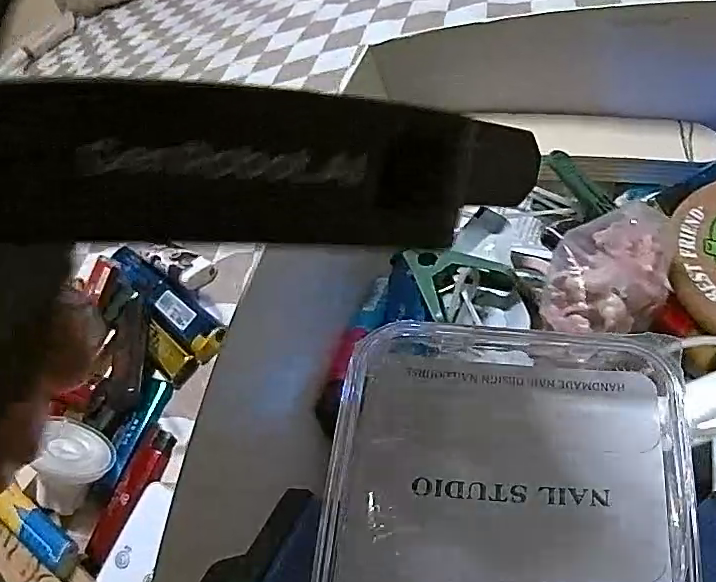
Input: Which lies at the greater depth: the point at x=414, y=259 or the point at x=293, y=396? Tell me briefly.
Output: The point at x=414, y=259 is further.
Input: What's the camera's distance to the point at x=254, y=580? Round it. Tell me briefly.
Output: 0.09 meters, roughly.
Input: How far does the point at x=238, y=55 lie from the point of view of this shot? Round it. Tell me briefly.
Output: It's roughly 0.64 meters from the lens.
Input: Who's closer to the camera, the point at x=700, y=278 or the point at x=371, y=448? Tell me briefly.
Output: It's the point at x=371, y=448.
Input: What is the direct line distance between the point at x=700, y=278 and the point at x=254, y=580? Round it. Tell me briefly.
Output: They're about 0.17 meters apart.
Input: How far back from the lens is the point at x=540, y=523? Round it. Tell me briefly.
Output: Close to 0.10 meters.
